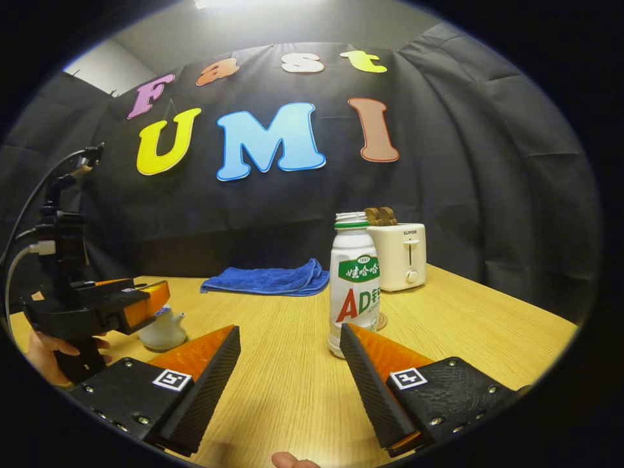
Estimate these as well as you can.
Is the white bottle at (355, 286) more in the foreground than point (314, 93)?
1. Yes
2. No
1. Yes
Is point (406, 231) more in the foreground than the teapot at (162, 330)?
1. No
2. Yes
1. No
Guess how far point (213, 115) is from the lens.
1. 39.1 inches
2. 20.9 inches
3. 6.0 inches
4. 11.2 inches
2. 20.9 inches
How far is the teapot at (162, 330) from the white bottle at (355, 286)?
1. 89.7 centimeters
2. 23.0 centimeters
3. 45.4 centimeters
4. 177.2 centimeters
2. 23.0 centimeters
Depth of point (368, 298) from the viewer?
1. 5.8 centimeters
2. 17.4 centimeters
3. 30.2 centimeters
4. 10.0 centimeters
2. 17.4 centimeters
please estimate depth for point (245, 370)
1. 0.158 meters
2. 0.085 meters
1. 0.158 meters
